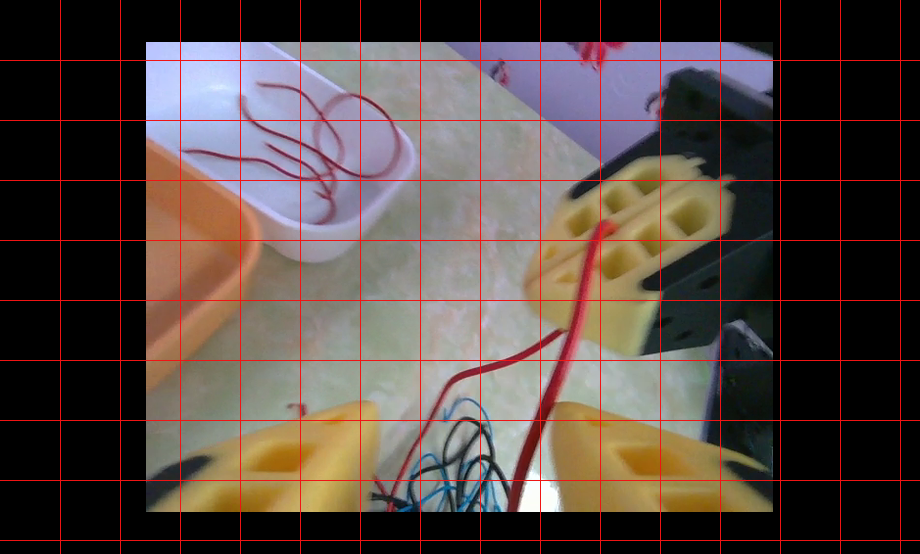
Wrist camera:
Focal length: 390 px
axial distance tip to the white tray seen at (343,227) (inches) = 7.8
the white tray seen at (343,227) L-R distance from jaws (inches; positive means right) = -3.6
